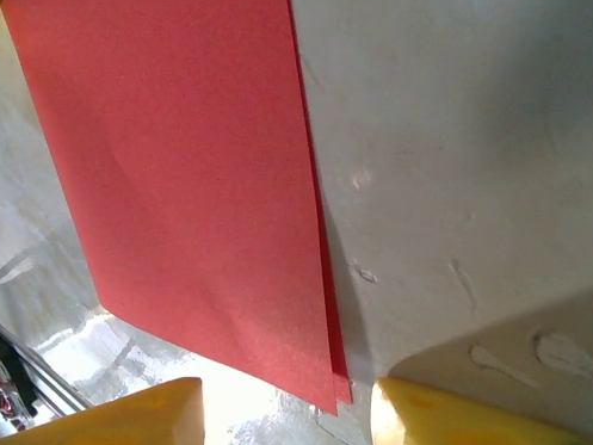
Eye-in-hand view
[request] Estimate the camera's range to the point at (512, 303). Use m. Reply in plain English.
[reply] Along the camera's viewing axis, the point at (512, 303) is 0.066 m out.
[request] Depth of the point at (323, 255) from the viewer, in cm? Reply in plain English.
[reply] Along the camera's viewing axis, the point at (323, 255) is 8.6 cm out.
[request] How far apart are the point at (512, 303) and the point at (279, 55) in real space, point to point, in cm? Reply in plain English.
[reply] Measured in 3D, the distance from the point at (512, 303) to the point at (279, 55) is 5.0 cm.
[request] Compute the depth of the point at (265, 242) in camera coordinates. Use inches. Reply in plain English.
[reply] The camera sees the point at (265, 242) at a depth of 3.7 in.
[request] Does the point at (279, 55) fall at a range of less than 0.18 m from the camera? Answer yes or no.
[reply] yes
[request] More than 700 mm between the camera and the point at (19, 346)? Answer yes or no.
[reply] no
